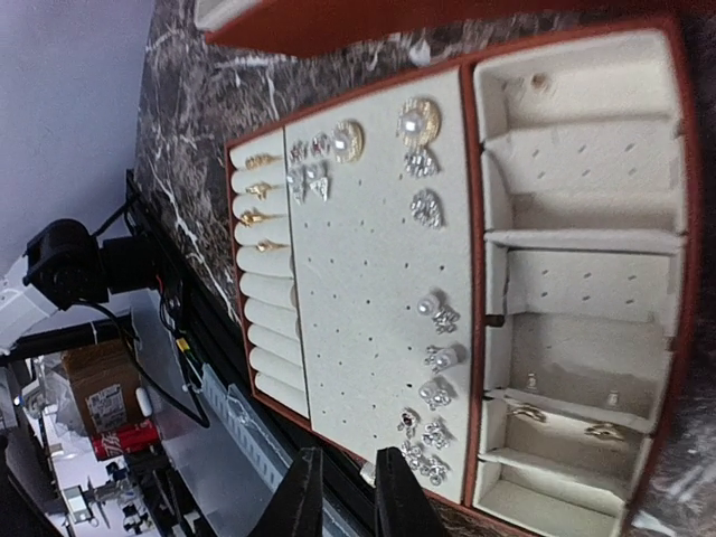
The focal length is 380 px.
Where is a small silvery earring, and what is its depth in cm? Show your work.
Location: (443, 316)
Opposite edges: (422, 297), (454, 329)
Size in pixels = sqrt((454 - 422)^2 + (329 - 297)^2) = 45 px
True size: about 1.4 cm
Distance from the camera = focal length * true size / size in pixels = 380 * 1.4 / 45 = 11.8 cm
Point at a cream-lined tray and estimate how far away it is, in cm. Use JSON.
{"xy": [565, 279], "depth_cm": 9.9}
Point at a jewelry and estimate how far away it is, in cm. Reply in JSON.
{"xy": [347, 133], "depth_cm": 12.9}
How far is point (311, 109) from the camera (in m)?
0.146
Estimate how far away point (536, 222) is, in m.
0.107
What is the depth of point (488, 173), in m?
0.099
